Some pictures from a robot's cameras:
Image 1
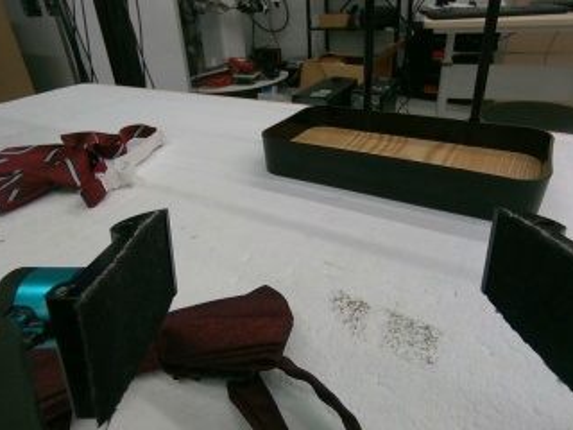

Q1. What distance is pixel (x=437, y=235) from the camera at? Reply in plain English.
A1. Somewhere near 0.7 feet.

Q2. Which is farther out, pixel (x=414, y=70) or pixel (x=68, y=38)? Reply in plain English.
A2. Looks like pixel (x=414, y=70).

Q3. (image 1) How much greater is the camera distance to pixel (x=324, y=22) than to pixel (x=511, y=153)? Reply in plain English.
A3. 8.6 feet, approximately.

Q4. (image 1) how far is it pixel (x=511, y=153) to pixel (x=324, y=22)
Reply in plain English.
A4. About 9.7 feet, straight-line.

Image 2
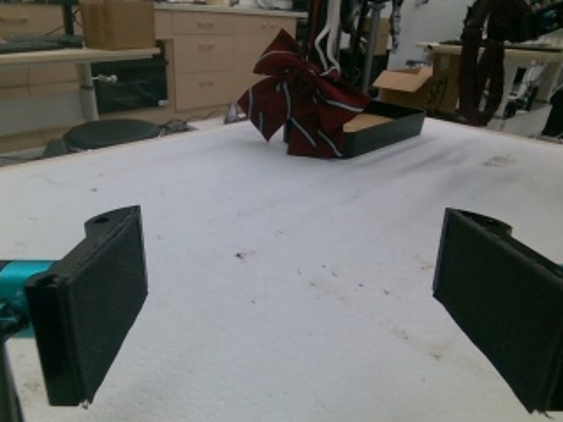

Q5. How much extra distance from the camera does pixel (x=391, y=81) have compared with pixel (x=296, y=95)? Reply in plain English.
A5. It's 6.1 feet deeper.

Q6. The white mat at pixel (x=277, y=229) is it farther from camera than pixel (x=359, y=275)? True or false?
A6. true

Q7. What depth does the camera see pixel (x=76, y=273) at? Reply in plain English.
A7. Its depth is about 0.2 feet.

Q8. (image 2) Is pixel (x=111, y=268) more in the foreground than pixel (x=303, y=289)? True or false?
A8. true

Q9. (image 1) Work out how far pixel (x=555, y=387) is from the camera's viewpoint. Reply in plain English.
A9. I'd say 0.5 feet.

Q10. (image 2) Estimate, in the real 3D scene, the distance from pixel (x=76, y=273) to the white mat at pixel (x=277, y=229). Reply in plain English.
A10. Roughly 0.7 feet.

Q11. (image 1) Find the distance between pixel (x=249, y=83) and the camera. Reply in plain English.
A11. 9.4 feet or so.

